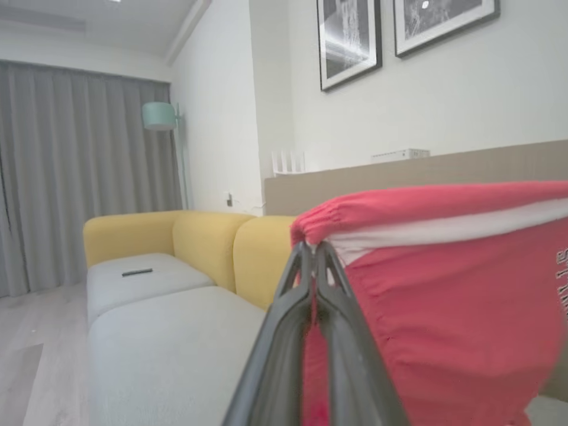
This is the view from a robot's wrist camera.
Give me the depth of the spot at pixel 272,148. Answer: I'd say 182 cm.
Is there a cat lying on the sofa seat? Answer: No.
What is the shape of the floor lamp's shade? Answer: The lamp shade is cylindrical.
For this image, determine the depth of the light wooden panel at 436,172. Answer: I'd say 87 cm.
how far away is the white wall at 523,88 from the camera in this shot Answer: I'd say 85 cm.
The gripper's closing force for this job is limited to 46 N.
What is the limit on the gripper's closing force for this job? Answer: The gripper's closing force is limited to 46 N.
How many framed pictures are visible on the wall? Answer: Two.
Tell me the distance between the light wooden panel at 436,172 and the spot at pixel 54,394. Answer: They're about 171 cm apart.
